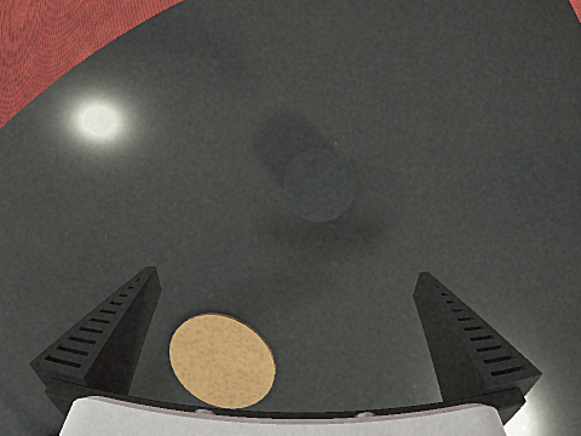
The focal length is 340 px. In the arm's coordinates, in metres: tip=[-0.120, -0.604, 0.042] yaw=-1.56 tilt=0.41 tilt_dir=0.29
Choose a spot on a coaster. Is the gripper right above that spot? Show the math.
Coaster: pixel (222, 360)
Going straight down, the gripper lands at: (306, 238)
Error right in the picture ≈ -0.063 m
Error up in the picture ≈ -0.101 m
Picture right, in the arm's axes = (cos(yaw), sin(yaw)) = (cos(-1.56), sin(-1.56)) = (0.011, -1.000)
Picture up, in the arm's axes = (-sin(yaw), cos(yaw)) = (1.000, 0.011)
Move = error right · picture right + error up · picture up = -0.063 · (0.011, -1.000) + (-0.101) · (1.000, 0.011) = (-0.102, 0.062) m
Target = tip + move = (-0.120, -0.604) + (-0.102, 0.062) = (-0.222, -0.542) m
Length of the move = √((-0.102)² + 0.062²) = 0.119 m
Lined up (within 0.02 m)? 0.119 ≥ 0.02, so no
